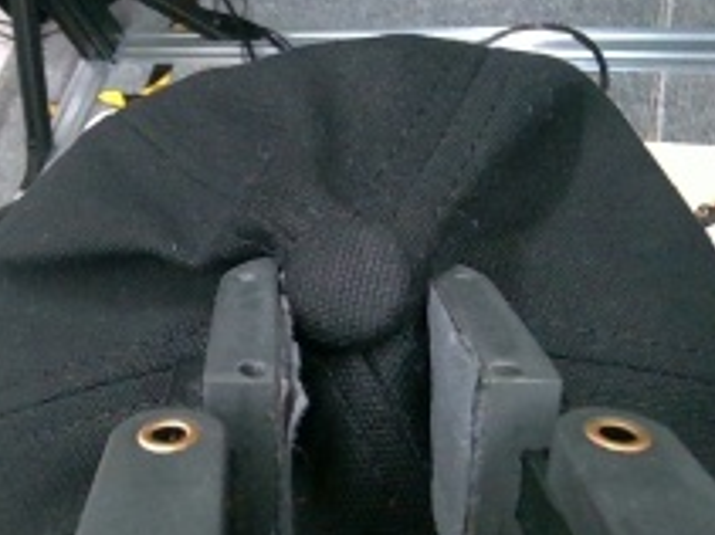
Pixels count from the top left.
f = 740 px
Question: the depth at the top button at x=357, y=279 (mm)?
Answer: 107 mm

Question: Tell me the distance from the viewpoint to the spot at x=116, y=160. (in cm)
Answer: 15 cm

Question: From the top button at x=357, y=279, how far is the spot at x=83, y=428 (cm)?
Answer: 5 cm

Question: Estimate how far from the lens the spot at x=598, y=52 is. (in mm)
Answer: 1288 mm

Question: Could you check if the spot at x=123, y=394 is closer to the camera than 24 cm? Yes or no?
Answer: yes

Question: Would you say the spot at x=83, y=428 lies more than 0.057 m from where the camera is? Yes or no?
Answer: yes

